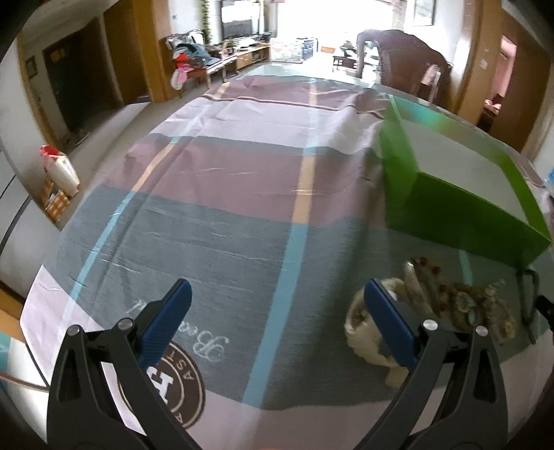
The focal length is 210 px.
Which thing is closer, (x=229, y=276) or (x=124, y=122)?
(x=229, y=276)

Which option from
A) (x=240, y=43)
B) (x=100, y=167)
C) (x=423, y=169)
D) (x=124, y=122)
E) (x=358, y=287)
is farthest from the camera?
(x=240, y=43)

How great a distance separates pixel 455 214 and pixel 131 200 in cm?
33.5

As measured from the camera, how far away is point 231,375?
0.373ft

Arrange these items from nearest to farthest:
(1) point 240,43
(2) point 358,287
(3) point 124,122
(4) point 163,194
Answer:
(2) point 358,287, (4) point 163,194, (3) point 124,122, (1) point 240,43

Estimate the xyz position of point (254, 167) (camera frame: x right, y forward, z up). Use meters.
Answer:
(-0.027, 0.239, 0.061)

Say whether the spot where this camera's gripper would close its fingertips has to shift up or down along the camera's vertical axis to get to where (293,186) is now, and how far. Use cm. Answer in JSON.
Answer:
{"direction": "up", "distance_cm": 7.1}

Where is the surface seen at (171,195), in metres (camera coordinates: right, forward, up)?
(-0.115, 0.209, 0.027)

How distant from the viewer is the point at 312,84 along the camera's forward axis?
0.448 metres

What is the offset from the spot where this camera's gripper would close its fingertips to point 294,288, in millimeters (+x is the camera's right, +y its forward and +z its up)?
(13, 27, -17)

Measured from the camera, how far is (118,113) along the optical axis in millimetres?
2291

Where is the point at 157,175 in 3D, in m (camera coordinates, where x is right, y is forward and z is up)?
(-0.149, 0.228, 0.056)

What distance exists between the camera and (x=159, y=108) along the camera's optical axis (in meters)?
2.177

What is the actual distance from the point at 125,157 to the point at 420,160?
458mm

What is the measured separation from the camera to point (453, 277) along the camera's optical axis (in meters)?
0.159

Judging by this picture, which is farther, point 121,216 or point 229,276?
point 121,216

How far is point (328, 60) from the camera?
3.519 metres

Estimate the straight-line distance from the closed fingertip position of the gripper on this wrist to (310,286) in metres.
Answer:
0.040

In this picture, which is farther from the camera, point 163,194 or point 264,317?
point 163,194

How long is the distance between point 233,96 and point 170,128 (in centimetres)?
15.7

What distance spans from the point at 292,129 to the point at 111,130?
2910mm

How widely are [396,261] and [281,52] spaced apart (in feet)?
16.278

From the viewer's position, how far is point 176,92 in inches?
94.66

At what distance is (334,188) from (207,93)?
35.8 cm

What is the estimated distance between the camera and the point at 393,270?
166 millimetres

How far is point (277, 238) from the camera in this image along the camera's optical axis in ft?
0.603

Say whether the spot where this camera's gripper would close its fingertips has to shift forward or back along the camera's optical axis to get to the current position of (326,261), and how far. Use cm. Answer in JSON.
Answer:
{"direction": "forward", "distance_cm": 4.0}
